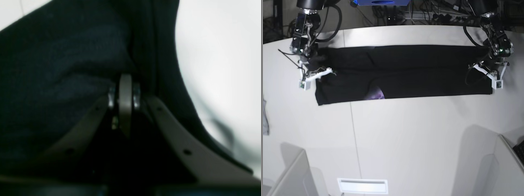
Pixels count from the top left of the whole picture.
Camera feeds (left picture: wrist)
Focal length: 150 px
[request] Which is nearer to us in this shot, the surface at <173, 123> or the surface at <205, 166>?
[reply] The surface at <205, 166>.
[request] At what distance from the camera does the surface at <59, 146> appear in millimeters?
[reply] ~61 mm.
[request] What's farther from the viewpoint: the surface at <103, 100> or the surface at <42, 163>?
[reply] The surface at <103, 100>.
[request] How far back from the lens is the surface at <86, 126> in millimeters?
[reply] ~73 mm.
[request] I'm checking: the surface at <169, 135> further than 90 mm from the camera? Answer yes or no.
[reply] No.
